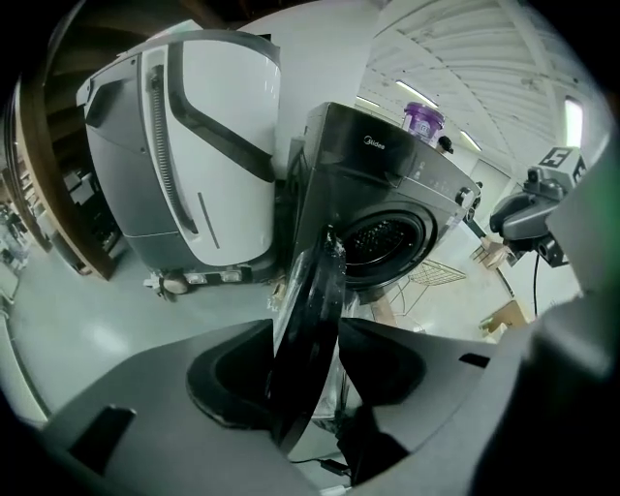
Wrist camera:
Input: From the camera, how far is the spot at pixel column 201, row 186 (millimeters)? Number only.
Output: 348
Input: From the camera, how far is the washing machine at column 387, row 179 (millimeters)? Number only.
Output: 285
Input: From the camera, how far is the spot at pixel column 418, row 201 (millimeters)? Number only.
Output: 323
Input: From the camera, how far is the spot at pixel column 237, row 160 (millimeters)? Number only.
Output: 350
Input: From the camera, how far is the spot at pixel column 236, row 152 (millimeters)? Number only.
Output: 336
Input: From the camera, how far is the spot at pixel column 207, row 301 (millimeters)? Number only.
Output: 693
